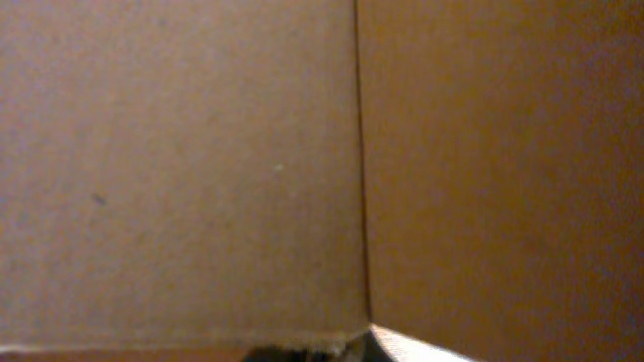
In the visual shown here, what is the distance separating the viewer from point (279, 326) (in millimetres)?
70

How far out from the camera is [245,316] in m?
0.072

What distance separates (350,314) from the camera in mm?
70

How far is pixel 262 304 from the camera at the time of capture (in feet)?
0.236
